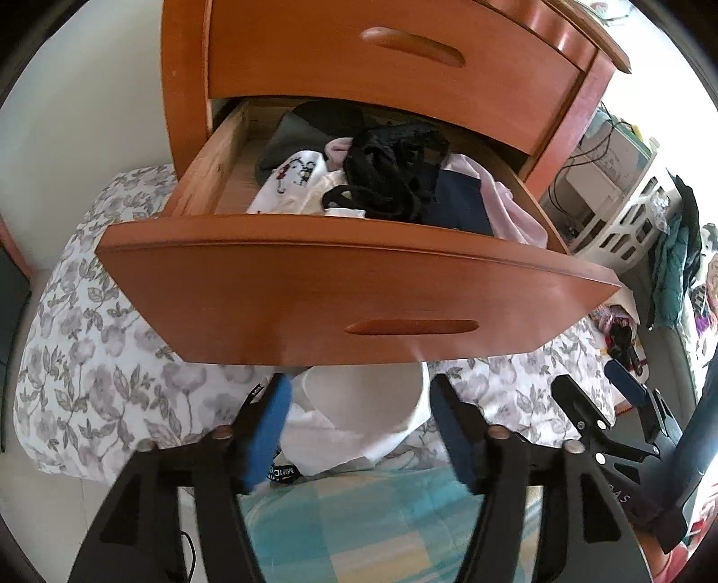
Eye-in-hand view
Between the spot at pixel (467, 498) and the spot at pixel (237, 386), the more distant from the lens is the spot at pixel (237, 386).
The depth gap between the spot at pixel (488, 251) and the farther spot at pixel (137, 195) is 0.326 m.
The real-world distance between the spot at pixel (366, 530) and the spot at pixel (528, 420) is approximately 0.362 m.
